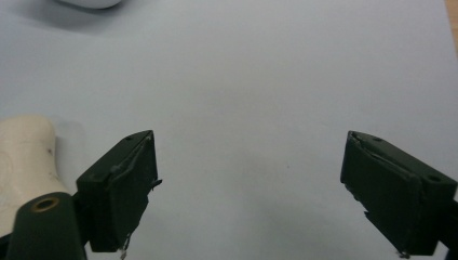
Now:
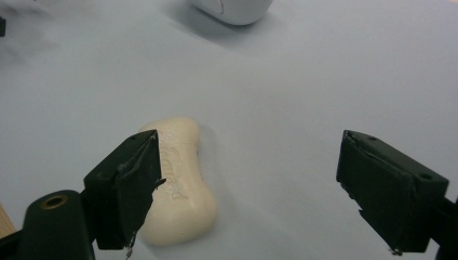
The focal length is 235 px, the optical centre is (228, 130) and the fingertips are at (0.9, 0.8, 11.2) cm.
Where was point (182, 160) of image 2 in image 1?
[13, 162]
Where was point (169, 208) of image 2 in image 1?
out of view
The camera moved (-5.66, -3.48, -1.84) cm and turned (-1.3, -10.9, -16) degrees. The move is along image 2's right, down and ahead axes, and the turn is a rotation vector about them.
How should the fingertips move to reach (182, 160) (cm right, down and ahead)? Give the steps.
In image 1: (13, 162)
Lens distortion: small
Without the rotation = (13, 162) rotated by (1.3, 10.9, 16) degrees = (84, 106)
Disparity in x = 84 − 182 = -98 px
Pixels from centre = 84 − 228 = -144 px
Depth = (focal length × move right − pixels from centre × move ahead) ÷ disparity = (235 × (-5.66) − (-144) × (-1.84)) ÷ (-98) = (-1330.1 − 264.96) ÷ (-98) = -1595.06 ÷ (-98) = 16.3 cm
Right of the camera = (x − centre x) × depth ÷ focal length = (182 − 228) × 16.3 ÷ 235 = -3.2 cm
Down from the camera = (y − centre y) × depth ÷ focal length = (160 − 130) × 16.3 ÷ 235 = 2.1 cm
Offset = (right, down, depth) − fingertips = (-3.2, 2.1, 16.3) − (0.9, 0.8, 11.2) = (-4.1, 1.3, 5.1) cm
Between the fingers? no
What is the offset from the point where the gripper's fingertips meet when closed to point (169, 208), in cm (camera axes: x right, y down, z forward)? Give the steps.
In image 1: out of view, so can't triangulate
Estimated depth ≈ 14.3 cm
Right of the camera = (x − centre x) × depth ÷ focal length = (169 − 228) × 14.3 ÷ 235 = -3.6 cm
Down from the camera = (y − centre y) × depth ÷ focal length = (208 − 130) × 14.3 ÷ 235 = 4.7 cm
Offset = (right, down, depth) − fingertips = (-3.6, 4.7, 14.3) − (0.9, 0.8, 11.2) = (-4.5, 3.9, 3.1) cm
Between the fingers? no
